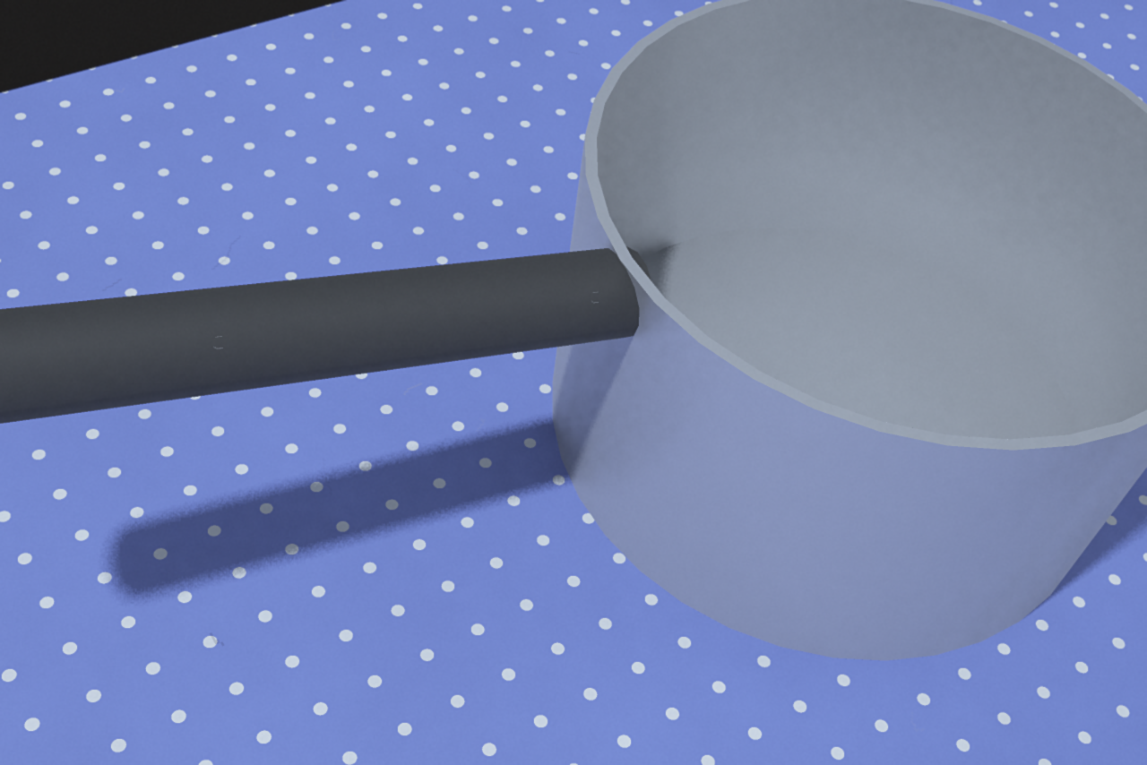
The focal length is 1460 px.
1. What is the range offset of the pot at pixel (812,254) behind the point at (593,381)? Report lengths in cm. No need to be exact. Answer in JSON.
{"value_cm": 11}
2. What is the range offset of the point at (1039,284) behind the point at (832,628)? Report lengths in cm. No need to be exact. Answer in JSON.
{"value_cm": 8}
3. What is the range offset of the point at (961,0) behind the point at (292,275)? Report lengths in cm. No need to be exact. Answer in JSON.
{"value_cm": 15}
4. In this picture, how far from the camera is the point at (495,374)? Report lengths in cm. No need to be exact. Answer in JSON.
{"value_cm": 44}
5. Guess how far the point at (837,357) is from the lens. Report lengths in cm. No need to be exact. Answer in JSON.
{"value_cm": 45}
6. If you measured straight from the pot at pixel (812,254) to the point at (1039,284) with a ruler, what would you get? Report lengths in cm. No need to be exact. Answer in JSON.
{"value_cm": 7}
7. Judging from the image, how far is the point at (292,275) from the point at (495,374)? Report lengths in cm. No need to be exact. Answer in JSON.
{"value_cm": 7}
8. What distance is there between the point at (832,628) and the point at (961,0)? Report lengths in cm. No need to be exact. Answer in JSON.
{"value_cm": 33}
